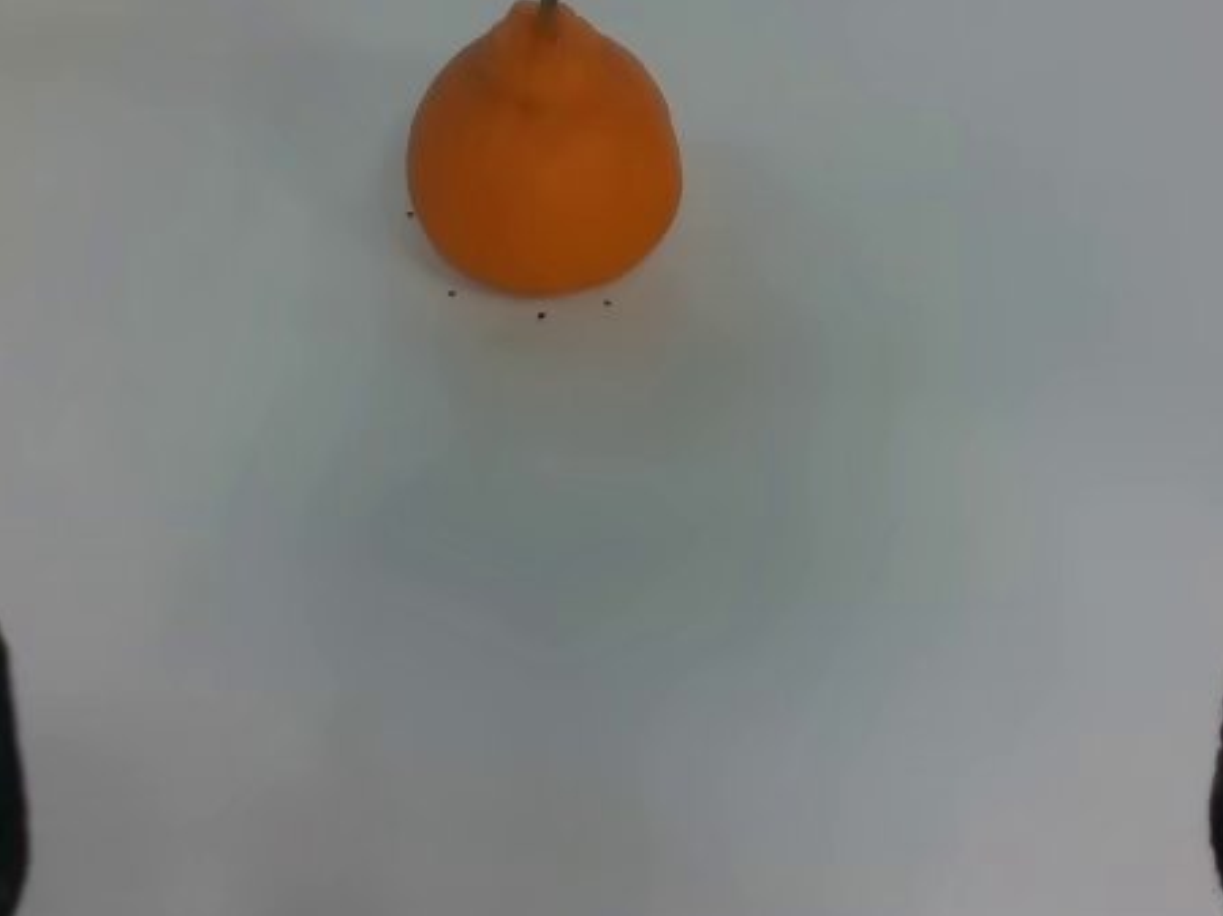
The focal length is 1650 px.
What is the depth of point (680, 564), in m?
0.417
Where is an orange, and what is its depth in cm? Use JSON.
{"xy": [544, 156], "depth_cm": 44.2}
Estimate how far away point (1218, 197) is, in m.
0.513
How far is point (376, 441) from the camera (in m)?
0.443
